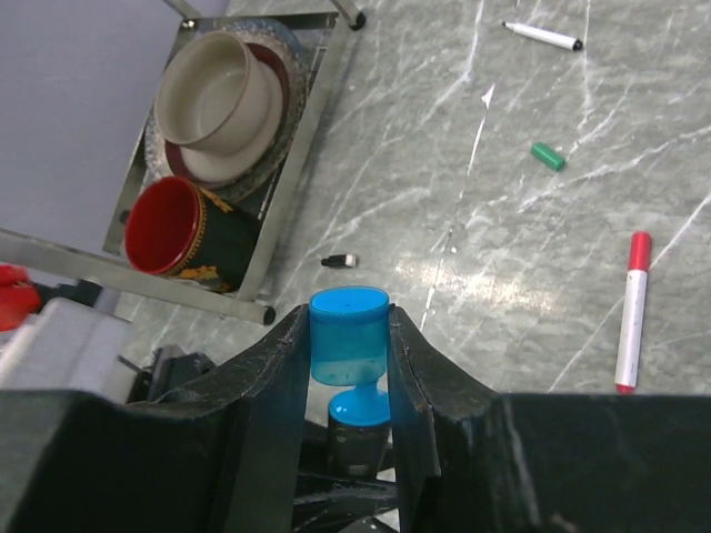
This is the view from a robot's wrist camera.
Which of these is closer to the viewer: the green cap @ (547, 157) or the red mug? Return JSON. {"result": "green cap"}
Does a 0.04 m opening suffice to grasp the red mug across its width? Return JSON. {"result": false}
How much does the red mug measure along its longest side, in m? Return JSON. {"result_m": 0.133}
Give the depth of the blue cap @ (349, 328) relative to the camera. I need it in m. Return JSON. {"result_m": 0.136}
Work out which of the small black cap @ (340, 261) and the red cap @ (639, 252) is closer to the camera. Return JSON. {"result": "red cap"}
